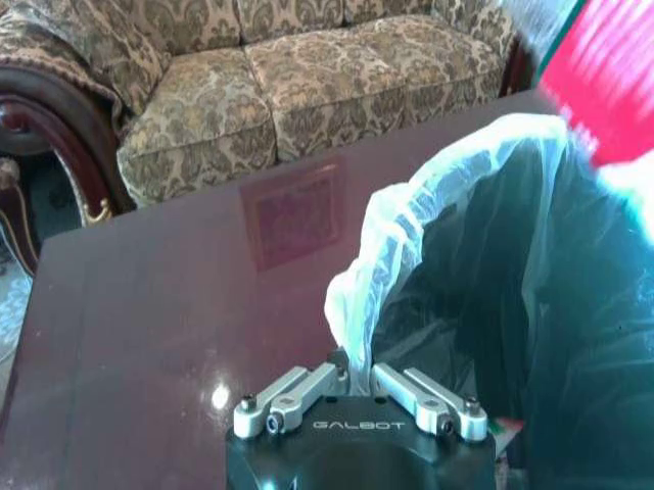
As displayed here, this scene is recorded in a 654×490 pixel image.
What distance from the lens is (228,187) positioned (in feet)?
2.721

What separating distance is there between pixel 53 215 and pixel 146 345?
137.2cm

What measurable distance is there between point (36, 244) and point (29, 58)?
0.558 meters

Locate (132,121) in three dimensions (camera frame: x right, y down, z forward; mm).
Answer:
(-680, -320, 1131)

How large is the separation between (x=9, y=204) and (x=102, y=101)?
42.0 centimetres

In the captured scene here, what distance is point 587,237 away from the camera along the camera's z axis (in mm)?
260

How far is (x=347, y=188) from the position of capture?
0.829 meters

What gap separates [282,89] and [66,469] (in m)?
1.071

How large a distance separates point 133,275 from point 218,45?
3.693ft

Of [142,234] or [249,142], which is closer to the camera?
[142,234]

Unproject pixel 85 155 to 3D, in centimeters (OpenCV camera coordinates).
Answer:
(-78.7, -21.8, 105.6)

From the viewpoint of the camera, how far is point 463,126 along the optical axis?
978 millimetres

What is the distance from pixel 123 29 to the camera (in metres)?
1.168

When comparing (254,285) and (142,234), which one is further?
(142,234)

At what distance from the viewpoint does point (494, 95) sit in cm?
151.2

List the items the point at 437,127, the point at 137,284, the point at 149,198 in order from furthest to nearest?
the point at 149,198 → the point at 437,127 → the point at 137,284

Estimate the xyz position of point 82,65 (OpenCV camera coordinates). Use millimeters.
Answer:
(-795, -433, 1055)

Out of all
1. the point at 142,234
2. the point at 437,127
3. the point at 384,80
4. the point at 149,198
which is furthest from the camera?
the point at 384,80

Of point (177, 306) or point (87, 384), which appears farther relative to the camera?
point (177, 306)

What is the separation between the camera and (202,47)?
1.494 meters

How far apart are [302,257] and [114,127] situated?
33.39 inches

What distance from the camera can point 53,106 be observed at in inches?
38.40

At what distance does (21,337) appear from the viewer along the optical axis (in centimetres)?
58.1
